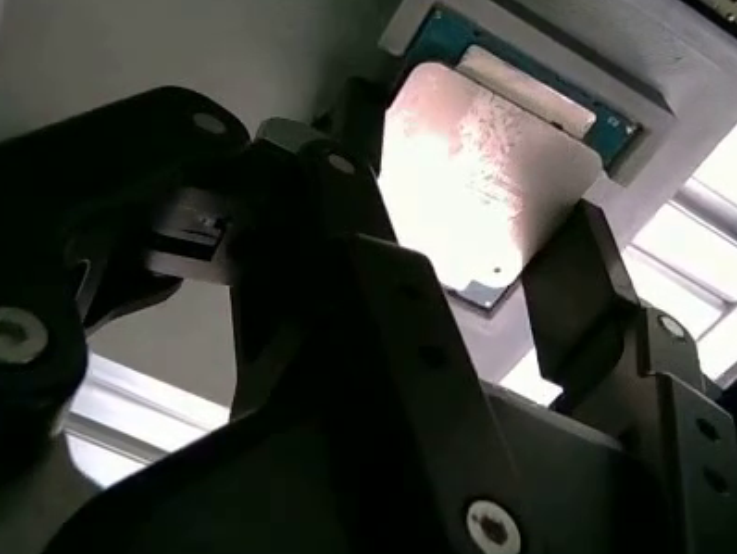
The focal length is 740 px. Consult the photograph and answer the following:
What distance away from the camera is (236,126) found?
0.112 m

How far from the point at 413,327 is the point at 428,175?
6.4 centimetres

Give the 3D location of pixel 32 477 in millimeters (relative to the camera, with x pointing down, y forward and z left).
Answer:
(18, 70, 30)

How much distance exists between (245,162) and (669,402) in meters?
0.070

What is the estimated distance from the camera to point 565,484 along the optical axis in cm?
8.3

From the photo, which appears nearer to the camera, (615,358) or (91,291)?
(91,291)

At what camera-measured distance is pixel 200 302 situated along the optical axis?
189 mm

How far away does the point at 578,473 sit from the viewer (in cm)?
8.5

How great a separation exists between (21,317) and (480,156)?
92 millimetres

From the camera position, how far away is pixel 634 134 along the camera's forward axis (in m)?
0.139

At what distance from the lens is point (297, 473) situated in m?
0.074

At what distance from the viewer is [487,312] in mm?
165

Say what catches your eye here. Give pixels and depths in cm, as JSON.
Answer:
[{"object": "cpu", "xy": [480, 180], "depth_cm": 14.4}]

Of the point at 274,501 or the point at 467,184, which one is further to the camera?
the point at 467,184

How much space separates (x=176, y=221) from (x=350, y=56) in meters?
0.059

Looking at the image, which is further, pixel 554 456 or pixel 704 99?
pixel 704 99

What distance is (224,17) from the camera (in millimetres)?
144

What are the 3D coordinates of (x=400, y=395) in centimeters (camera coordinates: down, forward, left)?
(1.2, 7.5, -0.3)
